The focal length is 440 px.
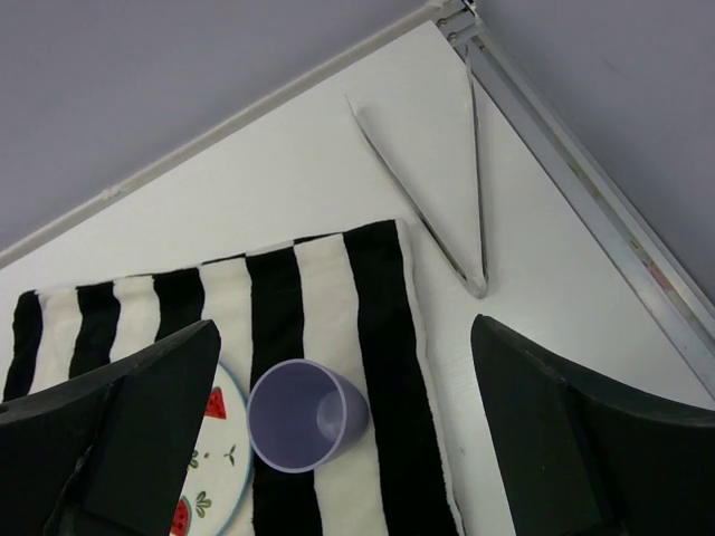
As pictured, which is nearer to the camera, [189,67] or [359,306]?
[359,306]

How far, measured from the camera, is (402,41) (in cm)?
53.8

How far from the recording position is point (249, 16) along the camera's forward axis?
0.484 m

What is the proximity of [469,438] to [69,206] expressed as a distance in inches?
23.62

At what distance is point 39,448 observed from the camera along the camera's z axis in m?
0.066

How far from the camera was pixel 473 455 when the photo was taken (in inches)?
14.44

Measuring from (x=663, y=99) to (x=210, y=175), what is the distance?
1.550ft

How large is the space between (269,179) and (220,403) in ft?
0.847

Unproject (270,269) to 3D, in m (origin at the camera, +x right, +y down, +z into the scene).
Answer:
(-0.095, -0.001, 0.472)

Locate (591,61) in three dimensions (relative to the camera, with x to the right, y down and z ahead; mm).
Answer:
(204, -184, 384)

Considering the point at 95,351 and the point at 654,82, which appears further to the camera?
the point at 95,351

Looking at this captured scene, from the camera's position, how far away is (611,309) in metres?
0.375

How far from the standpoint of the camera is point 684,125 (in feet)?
1.029

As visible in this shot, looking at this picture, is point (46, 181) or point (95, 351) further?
point (46, 181)

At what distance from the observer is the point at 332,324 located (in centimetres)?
43.4

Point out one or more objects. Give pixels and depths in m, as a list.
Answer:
- lilac cup [306, 415]: 0.392 m
- white plate [223, 447]: 0.424 m
- black-and-white striped mat [379, 335]: 0.412 m

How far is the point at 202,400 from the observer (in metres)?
0.132

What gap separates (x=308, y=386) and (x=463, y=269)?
0.179 metres
